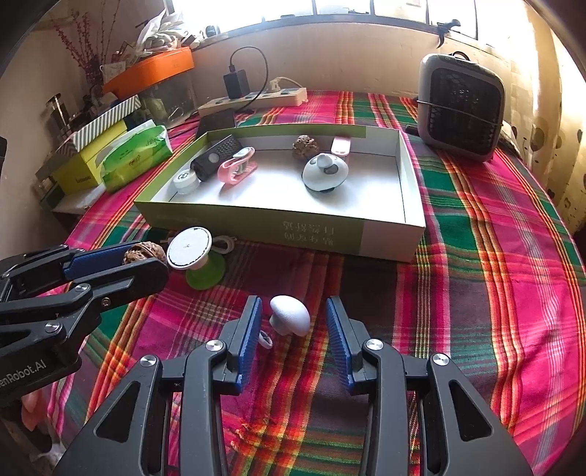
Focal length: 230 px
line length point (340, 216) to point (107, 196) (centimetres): 39
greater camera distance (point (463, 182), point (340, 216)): point (463, 182)
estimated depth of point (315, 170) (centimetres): 19
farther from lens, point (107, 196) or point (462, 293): point (107, 196)
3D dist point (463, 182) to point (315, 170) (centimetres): 17
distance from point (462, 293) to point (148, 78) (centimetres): 68
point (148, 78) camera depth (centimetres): 35
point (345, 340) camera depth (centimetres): 8
